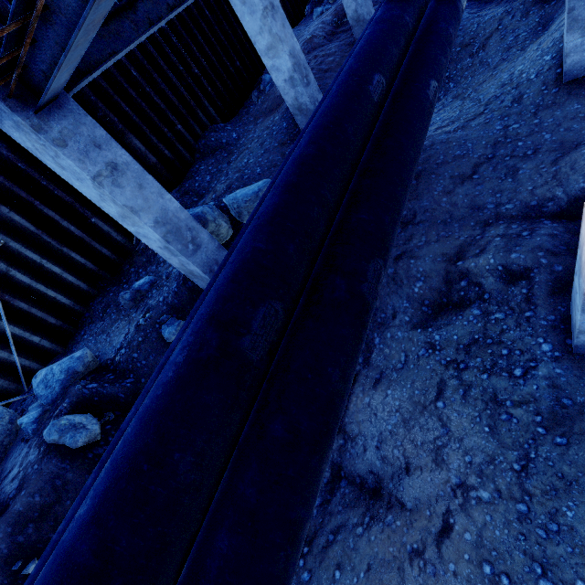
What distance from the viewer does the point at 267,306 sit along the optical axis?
83.9 inches

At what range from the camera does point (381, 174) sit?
3.17m

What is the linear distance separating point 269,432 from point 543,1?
11.1 m

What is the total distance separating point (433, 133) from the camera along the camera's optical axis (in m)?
6.10

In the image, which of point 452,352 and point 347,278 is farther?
point 452,352

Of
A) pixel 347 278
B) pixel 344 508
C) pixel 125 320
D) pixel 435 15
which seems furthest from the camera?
pixel 125 320

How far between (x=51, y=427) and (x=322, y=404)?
14.7 ft

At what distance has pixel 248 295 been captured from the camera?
2102 millimetres

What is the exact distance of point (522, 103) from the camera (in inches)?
207

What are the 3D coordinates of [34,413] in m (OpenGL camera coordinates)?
(-4.28, -2.01, -4.85)

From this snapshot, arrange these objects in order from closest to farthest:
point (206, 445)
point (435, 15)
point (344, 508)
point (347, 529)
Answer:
point (206, 445) → point (347, 529) → point (344, 508) → point (435, 15)

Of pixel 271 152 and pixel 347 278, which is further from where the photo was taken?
pixel 271 152

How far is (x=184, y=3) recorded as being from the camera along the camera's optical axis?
4.54m

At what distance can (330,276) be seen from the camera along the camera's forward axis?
2609mm

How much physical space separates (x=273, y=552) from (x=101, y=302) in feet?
23.8

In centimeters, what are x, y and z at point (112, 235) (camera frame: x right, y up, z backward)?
(-472, 150, -769)

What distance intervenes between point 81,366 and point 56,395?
1.83 feet

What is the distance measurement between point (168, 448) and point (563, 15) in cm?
975

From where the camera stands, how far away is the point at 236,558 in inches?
67.2

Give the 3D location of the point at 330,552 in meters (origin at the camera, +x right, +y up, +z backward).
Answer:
(0.40, -2.75, -3.09)

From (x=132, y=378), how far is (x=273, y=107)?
30.3ft

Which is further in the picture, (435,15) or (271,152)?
(271,152)

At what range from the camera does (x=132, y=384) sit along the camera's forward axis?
5289 millimetres
